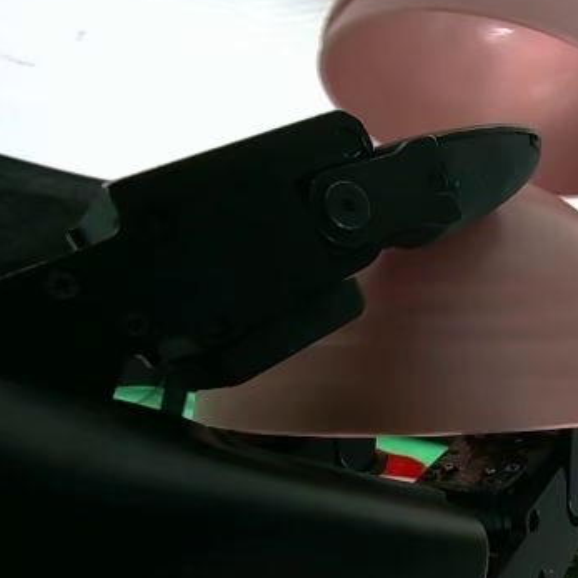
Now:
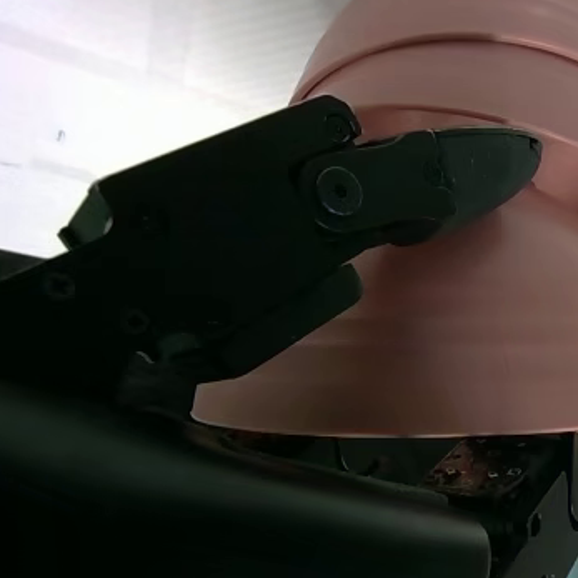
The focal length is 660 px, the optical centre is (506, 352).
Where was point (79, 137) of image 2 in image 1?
[94, 35]
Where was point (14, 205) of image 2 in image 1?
[18, 106]
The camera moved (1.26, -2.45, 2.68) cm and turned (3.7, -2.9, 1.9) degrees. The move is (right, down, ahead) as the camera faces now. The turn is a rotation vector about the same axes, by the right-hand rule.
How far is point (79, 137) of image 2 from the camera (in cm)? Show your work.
In image 1: (94, 35)
Lens distortion: too large to triangulate
Depth: about 29.3 cm
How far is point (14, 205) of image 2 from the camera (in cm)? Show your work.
In image 1: (18, 106)
Lens distortion: too large to triangulate
Depth: about 35.4 cm
